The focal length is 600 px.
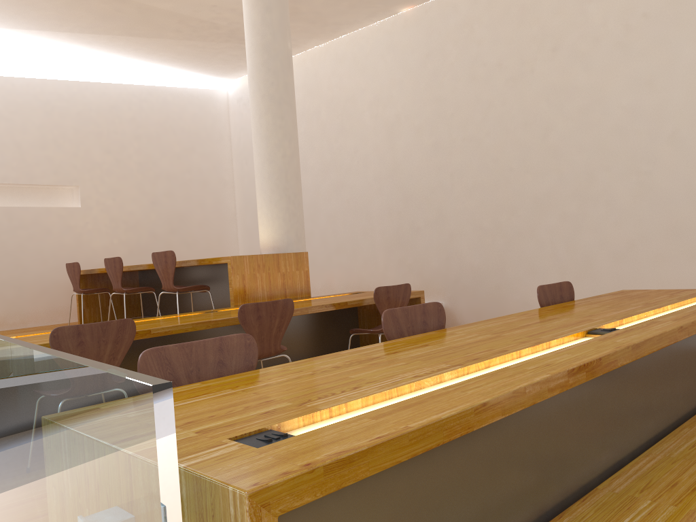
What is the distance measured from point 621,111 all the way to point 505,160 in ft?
3.63

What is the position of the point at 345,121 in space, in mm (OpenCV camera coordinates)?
(-28, -1656, 7147)

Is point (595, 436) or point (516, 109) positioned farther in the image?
point (516, 109)

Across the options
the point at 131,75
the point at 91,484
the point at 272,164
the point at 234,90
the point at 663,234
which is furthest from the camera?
the point at 234,90

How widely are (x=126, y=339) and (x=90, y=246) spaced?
5.05 meters

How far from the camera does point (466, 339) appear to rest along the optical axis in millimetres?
2022

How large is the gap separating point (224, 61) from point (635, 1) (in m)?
4.99

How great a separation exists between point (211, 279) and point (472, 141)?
2.93m

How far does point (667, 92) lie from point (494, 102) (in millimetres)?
1533

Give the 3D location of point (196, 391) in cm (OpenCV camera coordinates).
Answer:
(-37, 32, 148)

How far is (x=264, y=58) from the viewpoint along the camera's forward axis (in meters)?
5.44

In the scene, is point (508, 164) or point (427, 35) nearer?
point (508, 164)

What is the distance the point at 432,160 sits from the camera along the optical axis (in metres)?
6.26

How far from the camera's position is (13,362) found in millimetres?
1338

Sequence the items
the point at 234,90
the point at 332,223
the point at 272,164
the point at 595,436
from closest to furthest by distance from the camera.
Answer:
the point at 595,436 → the point at 272,164 → the point at 332,223 → the point at 234,90

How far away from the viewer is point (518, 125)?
5.53m

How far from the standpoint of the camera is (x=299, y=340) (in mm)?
4856

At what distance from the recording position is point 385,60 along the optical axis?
6.65 metres

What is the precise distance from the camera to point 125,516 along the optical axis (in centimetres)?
82

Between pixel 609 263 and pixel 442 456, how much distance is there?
439 cm

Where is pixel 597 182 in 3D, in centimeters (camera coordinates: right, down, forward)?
(209, -66, 504)

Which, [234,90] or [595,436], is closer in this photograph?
[595,436]

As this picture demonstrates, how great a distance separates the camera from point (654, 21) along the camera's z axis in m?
4.66
